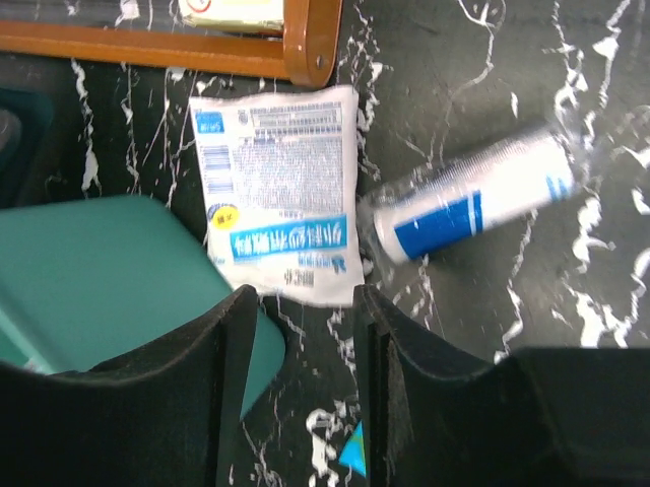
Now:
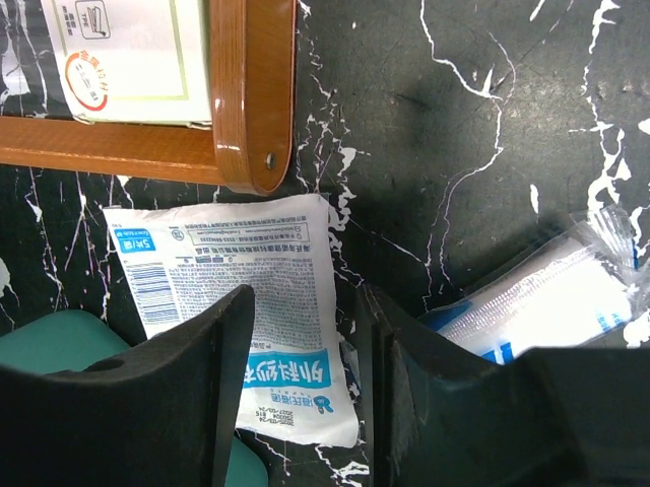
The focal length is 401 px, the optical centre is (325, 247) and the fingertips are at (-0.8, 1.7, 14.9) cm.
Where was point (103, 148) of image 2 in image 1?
[199, 47]
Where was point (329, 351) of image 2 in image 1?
[348, 215]
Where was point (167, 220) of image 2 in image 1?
[237, 106]
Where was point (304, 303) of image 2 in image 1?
[333, 173]
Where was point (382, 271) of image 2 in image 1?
[394, 163]
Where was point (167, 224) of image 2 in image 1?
[236, 108]
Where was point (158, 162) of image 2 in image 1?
[238, 57]
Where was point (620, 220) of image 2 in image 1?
[578, 122]
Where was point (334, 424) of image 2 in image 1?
[346, 284]
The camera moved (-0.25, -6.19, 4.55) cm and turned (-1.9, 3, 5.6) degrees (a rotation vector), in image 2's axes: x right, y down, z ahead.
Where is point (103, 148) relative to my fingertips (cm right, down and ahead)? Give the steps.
In image 1: (199, 47)
Lens distortion: small
Corrected for the turn = (199, 47) rotated by (1.9, -3, -5.6) degrees = (153, 41)
Parallax in y = 41 − 148 = -107 px
Pixels from centre = 41 − 247 = -206 px
Depth = (focal length × move down − pixels from centre × move ahead) ÷ parallax = (401 × (-6.19) − (-206) × 4.55) ÷ (-107) = (-2482.19 − (-937.3)) ÷ (-107) = -1544.89 ÷ (-107) = 14.4 cm
Right of the camera = (x − centre x) × depth ÷ focal length = (103 − 325) × 14.4 ÷ 401 = -8.0 cm
Down from the camera = (y − centre y) × depth ÷ focal length = (148 − 247) × 14.4 ÷ 401 = -3.6 cm
From the fingertips = (right, down, depth) − fingertips = (-8.0, -3.6, 14.4) − (-0.8, 1.7, 14.9) = (-7.2, -5.3, -0.5) cm
Between the fingers? no
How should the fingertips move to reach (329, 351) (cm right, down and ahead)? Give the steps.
In image 1: (348, 215)
Lens distortion: small
Corrected for the turn = (348, 215) rotated by (1.9, -3, -5.6) degrees = (323, 201)
Parallax in y = 201 − 351 = -150 px
Pixels from centre = 201 − 247 = -46 px
Depth = (focal length × move down − pixels from centre × move ahead) ÷ parallax = (401 × (-6.19) − (-46) × 4.55) ÷ (-150) = (-2482.19 − (-209.3)) ÷ (-150) = -2272.89 ÷ (-150) = 15.2 cm
Right of the camera = (x − centre x) × depth ÷ focal length = (329 − 325) × 15.2 ÷ 401 = 0.2 cm
Down from the camera = (y − centre y) × depth ÷ focal length = (351 − 247) × 15.2 ÷ 401 = 3.9 cm
From the fingertips = (right, down, depth) − fingertips = (0.2, 3.9, 15.2) − (-0.8, 1.7, 14.9) = (1.0, 2.2, 0.3) cm
Between the fingers? maybe
